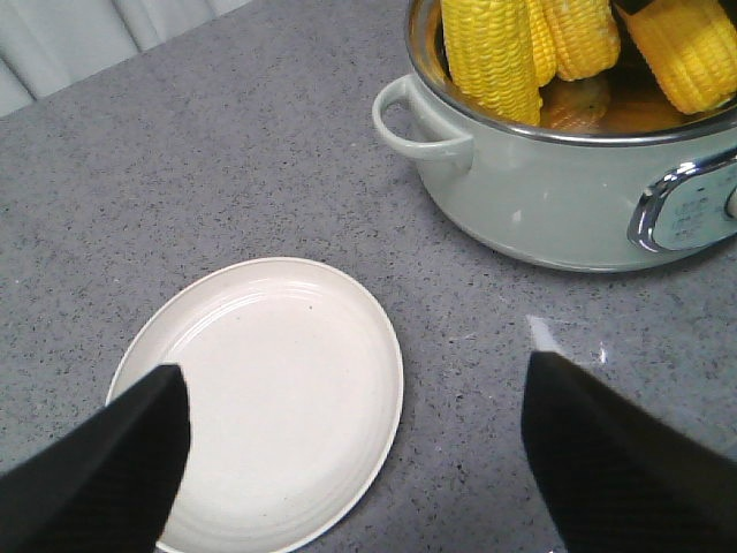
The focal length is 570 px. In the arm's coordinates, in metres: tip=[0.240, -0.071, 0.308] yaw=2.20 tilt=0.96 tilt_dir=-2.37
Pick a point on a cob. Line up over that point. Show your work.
Cob: pixel (582, 25)
Spot straight below the gripper: (435, 537)
Offset right in the image ≈ 0.124 m
Offset up in the image ≈ 0.284 m
Image right, in the arm's axes = (cos(yaw), sin(yaw)) = (cos(2.20), sin(2.20)) = (-0.589, 0.808)
Image up, in the arm's axes = (-sin(yaw), cos(yaw)) = (-0.808, -0.589)
Move = offset right * image right + offset up * image up = 0.124 * (-0.589, 0.808) + 0.284 * (-0.808, -0.589) = (-0.303, -0.067) m
New position = tip + move = (0.240, -0.071) + (-0.303, -0.067) = (-0.063, -0.138) m
Distance to move = sqrt((-0.303)^2 + (-0.067)^2) = 0.310 m
Lined up to begin with (within 0.02 m)? 0.310 >= 0.02, so no
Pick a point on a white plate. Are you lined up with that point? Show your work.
White plate: pixel (285, 348)
Spot straight below the gripper: (435, 537)
Offset right in the image ≈ -0.094 m
Offset up in the image ≈ 0.118 m
Image right, in the arm's axes = (cos(yaw), sin(yaw)) = (cos(2.20), sin(2.20)) = (-0.589, 0.808)
Image up, in the arm's axes = (-sin(yaw), cos(yaw)) = (-0.808, -0.589)
Move = offset right * image right + offset up * image up = -0.094 * (-0.589, 0.808) + 0.118 * (-0.808, -0.589) = (-0.040, -0.145) m
New position = tip + move = (0.240, -0.071) + (-0.040, -0.145) = (0.200, -0.216) m
Distance to move = sqrt((-0.040)^2 + (-0.145)^2) = 0.150 m
Lined up (within 0.02 m)? 0.150 >= 0.02, so no
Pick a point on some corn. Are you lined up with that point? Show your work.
Corn: pixel (487, 31)
Spot straight below the gripper: (435, 537)
Offset right in the image ≈ 0.055 m
Offset up in the image ≈ 0.216 m
Image right, in the arm's axes = (cos(yaw), sin(yaw)) = (cos(2.20), sin(2.20)) = (-0.589, 0.808)
Image up, in the arm's axes = (-sin(yaw), cos(yaw)) = (-0.808, -0.589)
Move = offset right * image right + offset up * image up = 0.055 * (-0.589, 0.808) + 0.216 * (-0.808, -0.589) = (-0.207, -0.083) m
New position = tip + move = (0.240, -0.071) + (-0.207, -0.083) = (0.033, -0.154) m
Distance to move = sqrt((-0.207)^2 + (-0.083)^2) = 0.223 m
Lined up (within 0.02 m)? 0.223 >= 0.02, so no
